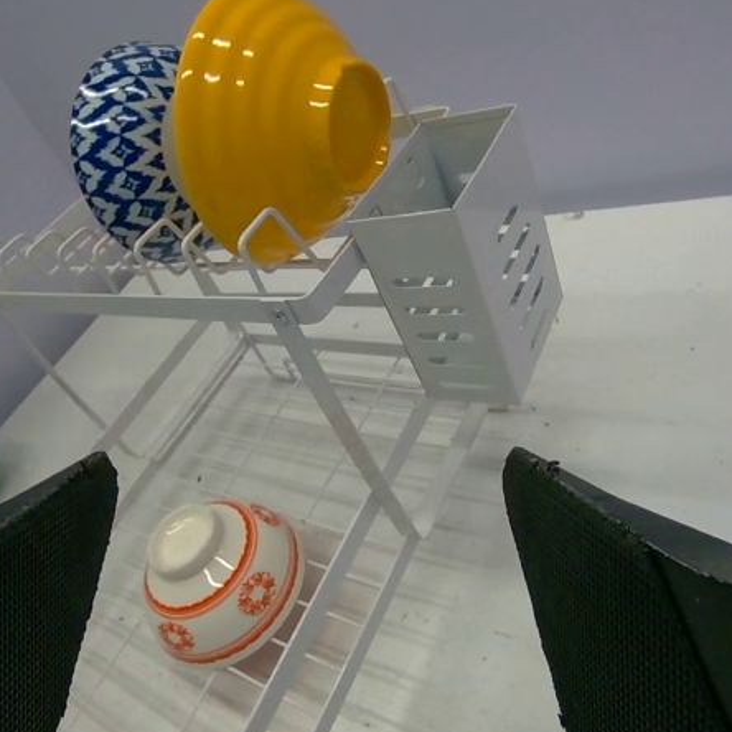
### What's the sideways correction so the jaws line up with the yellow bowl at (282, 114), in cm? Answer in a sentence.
The horizontal offset in the image from the tool tip to the yellow bowl at (282, 114) is 1.2 centimetres left.

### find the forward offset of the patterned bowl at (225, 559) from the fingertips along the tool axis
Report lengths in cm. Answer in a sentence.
The forward distance from the fingertips along the approach axis to the patterned bowl at (225, 559) is 7.8 centimetres.

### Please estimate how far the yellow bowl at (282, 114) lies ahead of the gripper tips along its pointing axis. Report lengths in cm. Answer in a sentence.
The gripper's remaining advance to be level with the yellow bowl at (282, 114) is 15.5 centimetres.

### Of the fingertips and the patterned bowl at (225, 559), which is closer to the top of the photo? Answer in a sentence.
The fingertips are nearer the top of the photo than the patterned bowl at (225, 559).

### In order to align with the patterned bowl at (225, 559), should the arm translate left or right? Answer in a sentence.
To reach the patterned bowl at (225, 559), the hand has to go left.

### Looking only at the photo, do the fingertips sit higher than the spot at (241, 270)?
No.

